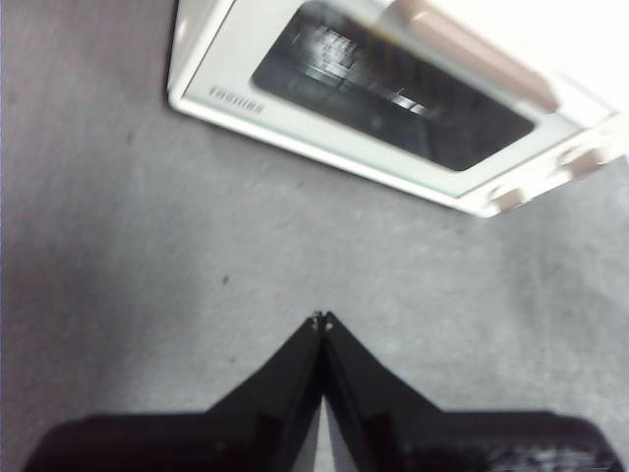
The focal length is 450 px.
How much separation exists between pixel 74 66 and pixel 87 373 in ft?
0.71

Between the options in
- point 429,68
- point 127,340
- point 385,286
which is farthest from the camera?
point 385,286

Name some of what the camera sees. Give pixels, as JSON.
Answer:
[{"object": "oven", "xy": [392, 97]}]

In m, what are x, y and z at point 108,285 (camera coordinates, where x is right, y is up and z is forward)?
(-0.134, -0.031, 0.282)

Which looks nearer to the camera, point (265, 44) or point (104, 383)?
point (104, 383)

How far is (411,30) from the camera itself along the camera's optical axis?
0.893 ft

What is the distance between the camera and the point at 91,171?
0.30 metres

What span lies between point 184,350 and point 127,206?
0.348 ft

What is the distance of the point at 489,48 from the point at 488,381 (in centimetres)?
32.2

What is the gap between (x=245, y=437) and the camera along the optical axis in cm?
5.3

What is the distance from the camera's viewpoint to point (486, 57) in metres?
0.28

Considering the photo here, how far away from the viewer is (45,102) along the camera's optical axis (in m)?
0.30

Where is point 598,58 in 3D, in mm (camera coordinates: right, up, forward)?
(198, 128, 321)

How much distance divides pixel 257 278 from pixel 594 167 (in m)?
0.31

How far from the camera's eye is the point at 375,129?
36.7cm

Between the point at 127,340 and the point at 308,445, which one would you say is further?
the point at 127,340

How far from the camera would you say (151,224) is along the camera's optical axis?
312mm

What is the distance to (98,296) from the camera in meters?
0.28
